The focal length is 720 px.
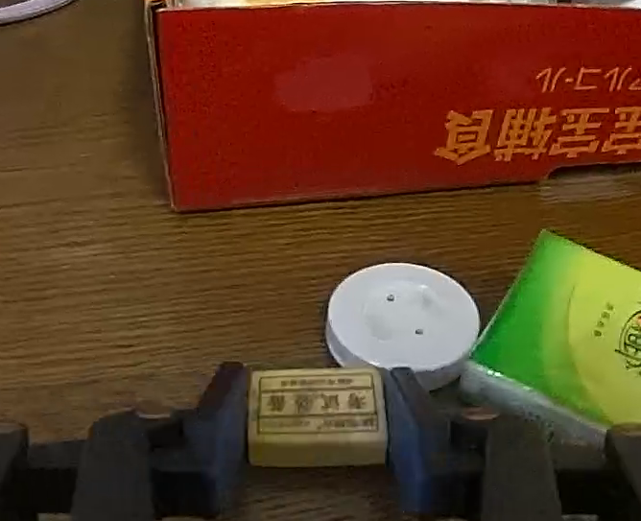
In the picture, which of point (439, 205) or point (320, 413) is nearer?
point (320, 413)

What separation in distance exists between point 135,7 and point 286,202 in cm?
19.8

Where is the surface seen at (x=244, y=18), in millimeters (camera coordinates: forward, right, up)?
(186, -21, 65)

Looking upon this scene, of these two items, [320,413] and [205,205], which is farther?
[205,205]

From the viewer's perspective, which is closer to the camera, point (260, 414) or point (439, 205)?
point (260, 414)

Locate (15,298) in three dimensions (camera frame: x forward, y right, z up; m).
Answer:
(0.200, -0.091, -0.012)

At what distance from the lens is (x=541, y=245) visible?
186 millimetres

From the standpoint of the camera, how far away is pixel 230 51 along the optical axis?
0.19 meters

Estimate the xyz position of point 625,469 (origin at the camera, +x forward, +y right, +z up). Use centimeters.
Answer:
(8.5, 4.0, -2.8)

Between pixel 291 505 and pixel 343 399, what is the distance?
3.1cm

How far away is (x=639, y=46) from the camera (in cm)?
21.6

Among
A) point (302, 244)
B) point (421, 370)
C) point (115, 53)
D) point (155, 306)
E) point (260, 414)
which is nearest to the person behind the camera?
point (260, 414)

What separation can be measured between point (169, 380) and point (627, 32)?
0.18m

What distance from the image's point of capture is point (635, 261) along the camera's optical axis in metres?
0.22

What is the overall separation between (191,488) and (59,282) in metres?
0.13

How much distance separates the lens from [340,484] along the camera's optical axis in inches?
6.32

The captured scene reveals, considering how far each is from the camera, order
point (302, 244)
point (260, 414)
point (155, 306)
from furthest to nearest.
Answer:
1. point (302, 244)
2. point (155, 306)
3. point (260, 414)

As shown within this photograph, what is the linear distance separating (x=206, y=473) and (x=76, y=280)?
5.00 inches

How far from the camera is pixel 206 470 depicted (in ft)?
0.32

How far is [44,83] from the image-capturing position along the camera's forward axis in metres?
0.30

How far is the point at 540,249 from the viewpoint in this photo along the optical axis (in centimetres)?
18.5

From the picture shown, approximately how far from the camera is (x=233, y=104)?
20.5cm

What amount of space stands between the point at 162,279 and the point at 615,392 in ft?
0.43
